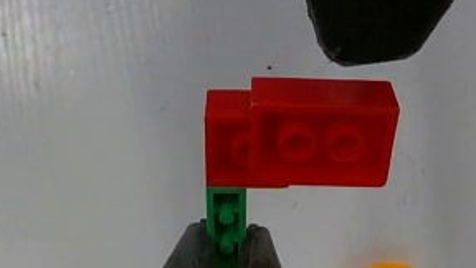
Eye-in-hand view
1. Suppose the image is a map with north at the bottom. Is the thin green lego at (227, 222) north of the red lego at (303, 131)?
Yes
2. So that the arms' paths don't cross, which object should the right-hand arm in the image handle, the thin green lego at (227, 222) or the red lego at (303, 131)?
The red lego
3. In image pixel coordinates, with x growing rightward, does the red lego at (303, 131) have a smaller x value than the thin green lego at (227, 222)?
No
